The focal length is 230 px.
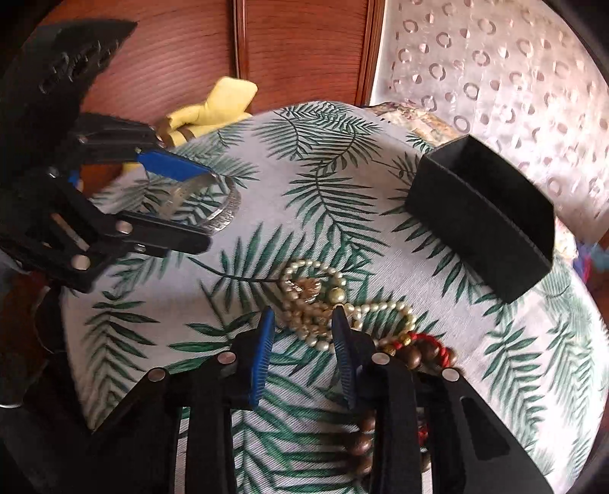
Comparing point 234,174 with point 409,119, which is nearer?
point 234,174

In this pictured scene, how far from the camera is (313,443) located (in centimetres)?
9.2

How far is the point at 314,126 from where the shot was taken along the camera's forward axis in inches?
11.00

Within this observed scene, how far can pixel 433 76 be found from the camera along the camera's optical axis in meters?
1.256

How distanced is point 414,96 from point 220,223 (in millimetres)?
2208

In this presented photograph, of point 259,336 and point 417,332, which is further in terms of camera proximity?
point 417,332

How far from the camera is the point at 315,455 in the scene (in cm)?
8.7

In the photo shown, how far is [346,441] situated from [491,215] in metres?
0.160

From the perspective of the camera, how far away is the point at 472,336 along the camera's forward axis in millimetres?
122

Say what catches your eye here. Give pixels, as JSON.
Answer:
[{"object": "pearl necklace", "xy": [305, 304]}]

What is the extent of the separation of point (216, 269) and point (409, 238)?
145 millimetres

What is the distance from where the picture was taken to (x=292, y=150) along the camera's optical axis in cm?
24.0

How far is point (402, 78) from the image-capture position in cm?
147.9

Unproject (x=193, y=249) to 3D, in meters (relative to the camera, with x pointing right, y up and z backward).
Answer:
(-0.060, 0.004, -0.117)

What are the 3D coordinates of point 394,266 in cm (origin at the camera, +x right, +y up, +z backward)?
(6.4, -0.7, -15.5)

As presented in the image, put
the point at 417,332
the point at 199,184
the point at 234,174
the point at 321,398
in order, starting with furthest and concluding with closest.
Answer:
the point at 234,174 → the point at 199,184 → the point at 417,332 → the point at 321,398

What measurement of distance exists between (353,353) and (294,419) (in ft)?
0.181

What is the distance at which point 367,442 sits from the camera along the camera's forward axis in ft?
0.274
